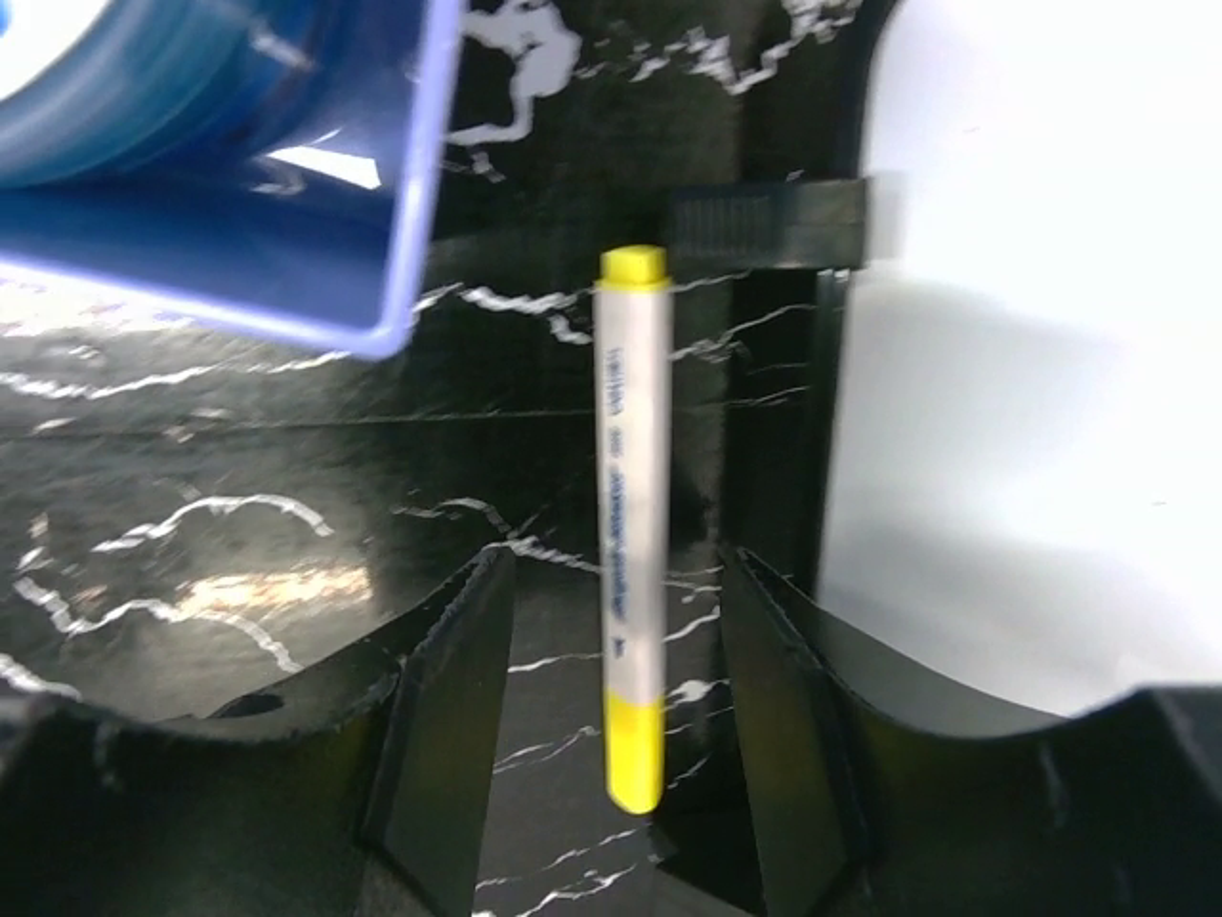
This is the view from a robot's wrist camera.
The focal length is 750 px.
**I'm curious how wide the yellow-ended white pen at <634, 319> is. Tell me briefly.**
1.3 cm wide.

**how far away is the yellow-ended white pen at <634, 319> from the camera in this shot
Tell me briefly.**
Close to 12.9 cm.

